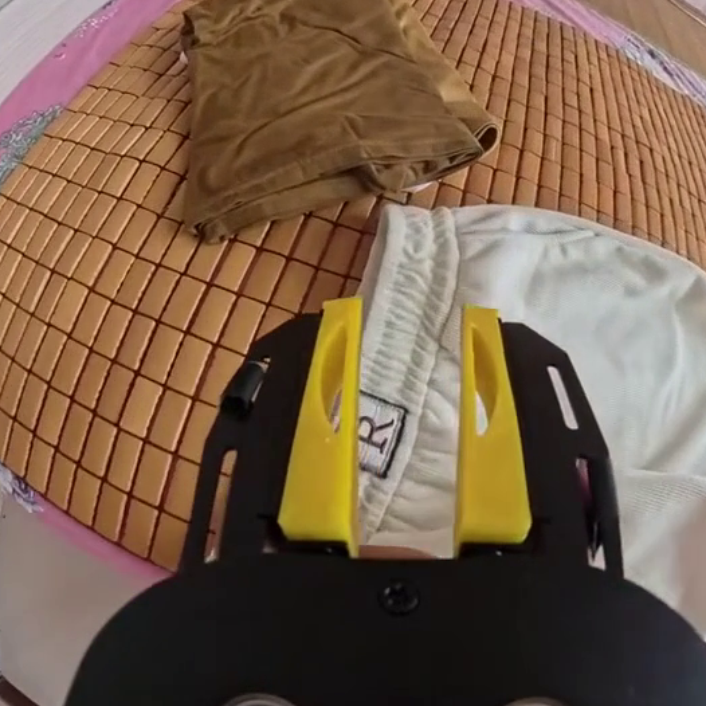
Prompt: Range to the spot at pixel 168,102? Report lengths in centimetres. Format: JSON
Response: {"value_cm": 31.0}

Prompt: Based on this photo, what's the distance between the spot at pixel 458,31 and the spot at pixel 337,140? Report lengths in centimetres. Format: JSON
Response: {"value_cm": 33.3}

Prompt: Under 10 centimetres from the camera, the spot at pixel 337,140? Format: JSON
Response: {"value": false}

